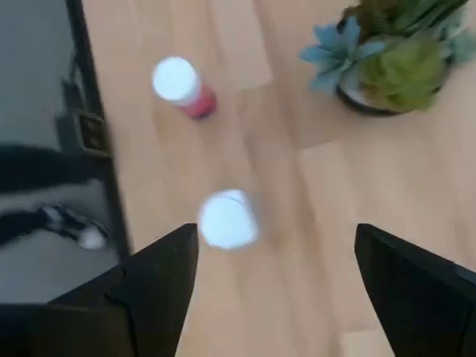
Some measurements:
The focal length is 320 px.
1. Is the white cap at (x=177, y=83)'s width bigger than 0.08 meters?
No.
